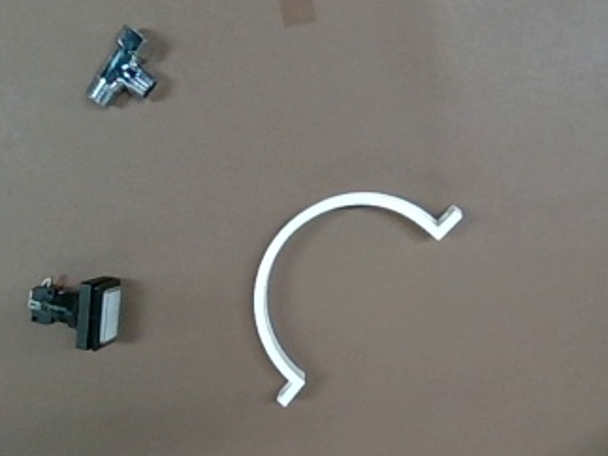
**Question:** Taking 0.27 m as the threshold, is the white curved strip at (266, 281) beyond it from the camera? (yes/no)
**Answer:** Yes

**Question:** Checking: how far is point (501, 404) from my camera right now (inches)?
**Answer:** Roughly 22.1 in

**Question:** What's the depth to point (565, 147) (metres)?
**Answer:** Roughly 0.540 m

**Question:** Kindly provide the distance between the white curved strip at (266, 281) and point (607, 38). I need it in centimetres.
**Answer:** Roughly 31.3 cm

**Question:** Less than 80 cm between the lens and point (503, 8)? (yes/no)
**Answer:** Yes

